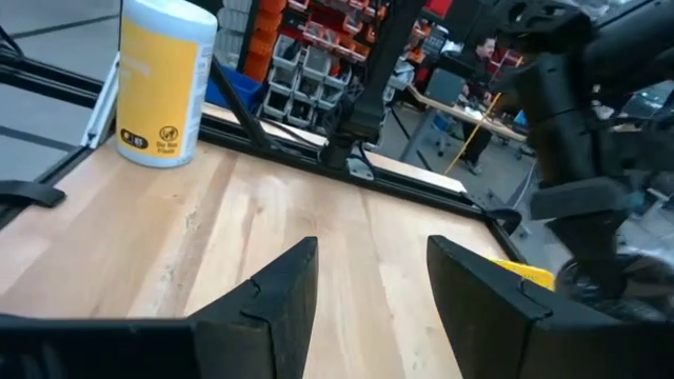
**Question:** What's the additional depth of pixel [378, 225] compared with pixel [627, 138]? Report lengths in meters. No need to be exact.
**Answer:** Around 0.31 meters.

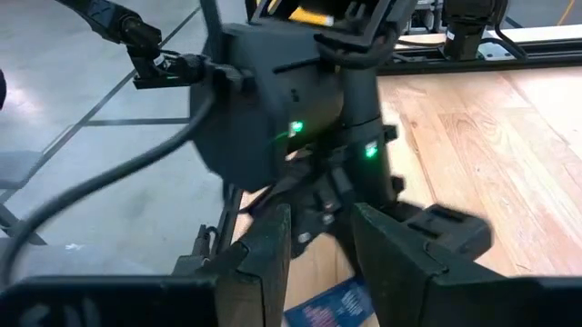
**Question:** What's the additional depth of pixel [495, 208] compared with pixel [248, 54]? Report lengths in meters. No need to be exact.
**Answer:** Around 0.20 meters.

